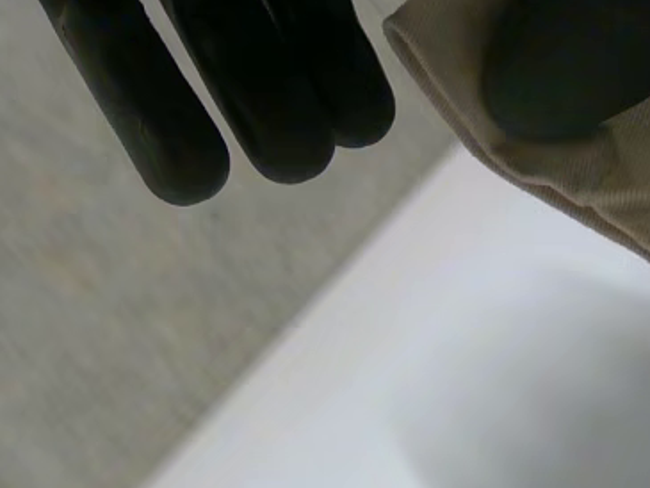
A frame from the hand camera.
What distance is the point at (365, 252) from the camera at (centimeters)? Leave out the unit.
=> 52.8
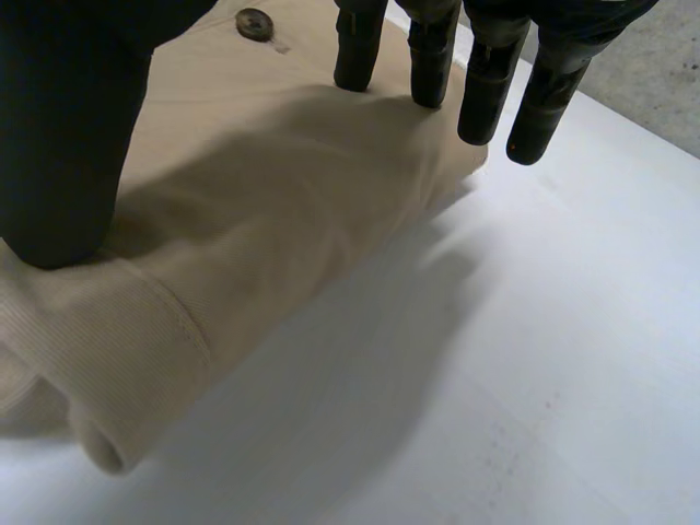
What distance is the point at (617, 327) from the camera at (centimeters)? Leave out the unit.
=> 32.7
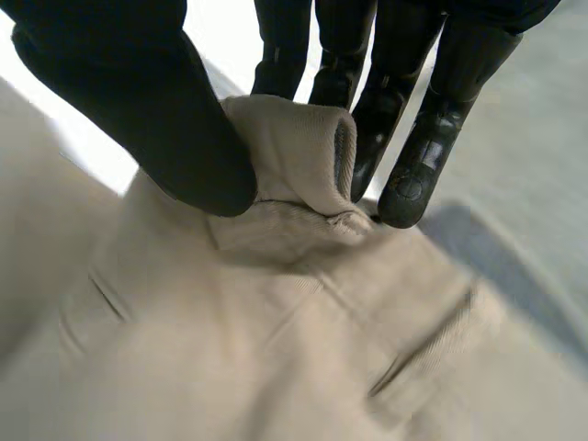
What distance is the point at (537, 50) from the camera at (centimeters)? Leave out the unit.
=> 70.3
